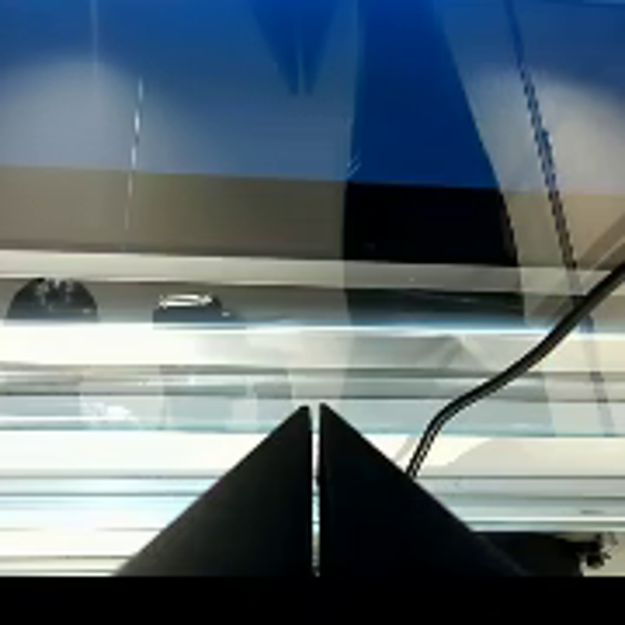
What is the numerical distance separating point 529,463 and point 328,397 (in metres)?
0.156

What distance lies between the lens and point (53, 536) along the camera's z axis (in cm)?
52.0

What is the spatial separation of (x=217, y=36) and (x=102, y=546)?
0.342 m

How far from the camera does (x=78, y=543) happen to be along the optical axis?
53.3 centimetres

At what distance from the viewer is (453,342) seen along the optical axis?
42.2 centimetres

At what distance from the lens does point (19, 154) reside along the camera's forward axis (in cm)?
37.8

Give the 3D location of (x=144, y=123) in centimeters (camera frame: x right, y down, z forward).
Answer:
(-8.3, -9.3, 38.9)

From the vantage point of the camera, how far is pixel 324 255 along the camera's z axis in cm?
39.1

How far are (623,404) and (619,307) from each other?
6.9 cm

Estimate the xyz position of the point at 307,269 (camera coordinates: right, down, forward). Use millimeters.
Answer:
(-3, -21, 391)

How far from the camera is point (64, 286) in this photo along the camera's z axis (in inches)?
14.92

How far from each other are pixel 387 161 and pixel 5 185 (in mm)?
186

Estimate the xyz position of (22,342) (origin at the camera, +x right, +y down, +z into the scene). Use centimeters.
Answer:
(-14.2, 1.5, 38.6)

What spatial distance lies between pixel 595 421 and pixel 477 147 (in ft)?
0.578

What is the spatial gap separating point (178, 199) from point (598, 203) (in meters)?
0.217

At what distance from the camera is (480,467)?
514 millimetres

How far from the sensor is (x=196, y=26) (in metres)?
0.412

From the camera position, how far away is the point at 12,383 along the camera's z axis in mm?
411
